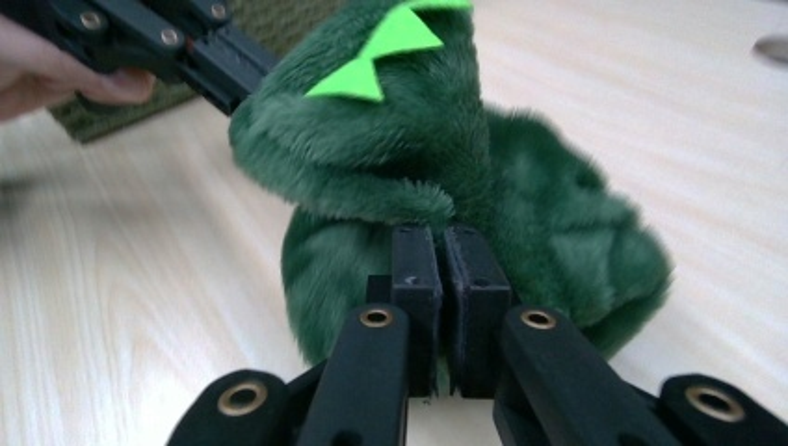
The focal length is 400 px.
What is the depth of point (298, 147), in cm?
9.7
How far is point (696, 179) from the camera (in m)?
0.219
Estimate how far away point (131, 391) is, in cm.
17.7
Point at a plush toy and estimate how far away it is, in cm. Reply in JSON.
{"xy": [368, 134], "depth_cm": 9.7}
